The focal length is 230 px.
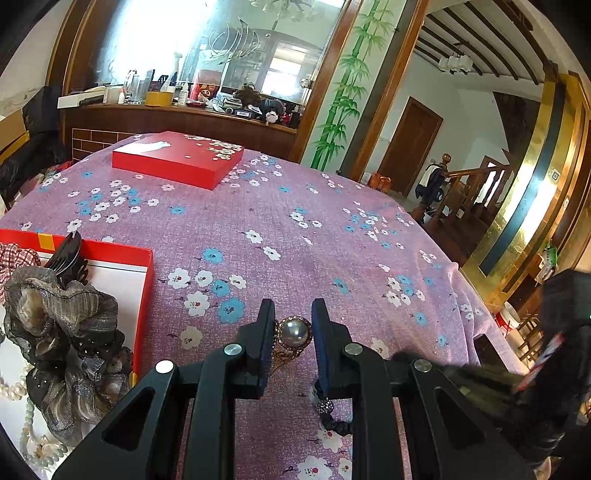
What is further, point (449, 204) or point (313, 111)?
point (449, 204)

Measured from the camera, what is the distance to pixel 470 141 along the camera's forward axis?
11.241 ft

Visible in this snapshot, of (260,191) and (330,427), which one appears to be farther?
(260,191)

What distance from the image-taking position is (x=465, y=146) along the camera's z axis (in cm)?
350.5

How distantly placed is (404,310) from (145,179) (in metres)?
0.454

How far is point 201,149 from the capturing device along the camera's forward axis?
0.421 m

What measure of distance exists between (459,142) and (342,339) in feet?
17.784

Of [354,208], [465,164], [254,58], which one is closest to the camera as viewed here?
[354,208]

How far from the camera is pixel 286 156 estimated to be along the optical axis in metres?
0.790

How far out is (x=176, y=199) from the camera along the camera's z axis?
0.998ft

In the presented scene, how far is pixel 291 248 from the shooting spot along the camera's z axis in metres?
0.299

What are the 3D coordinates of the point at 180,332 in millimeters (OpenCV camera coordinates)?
(-90, 67, 155)

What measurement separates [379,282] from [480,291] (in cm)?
179.8

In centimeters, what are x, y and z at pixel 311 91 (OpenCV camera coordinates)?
(6.3, -54.4, 65.5)

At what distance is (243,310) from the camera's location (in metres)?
0.195

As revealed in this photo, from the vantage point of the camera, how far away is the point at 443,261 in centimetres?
44.4

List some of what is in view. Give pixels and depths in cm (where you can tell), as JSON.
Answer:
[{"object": "checked scrunchie", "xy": [15, 262]}, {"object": "black beaded bracelet", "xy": [329, 410]}, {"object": "grey pearl", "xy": [294, 334], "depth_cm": 10.6}, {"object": "red box lid", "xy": [177, 157], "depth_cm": 35.2}, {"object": "grey organza scrunchie", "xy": [63, 332]}, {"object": "purple flowered tablecloth", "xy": [296, 236], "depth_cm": 32.6}]

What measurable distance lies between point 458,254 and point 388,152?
2.806 meters
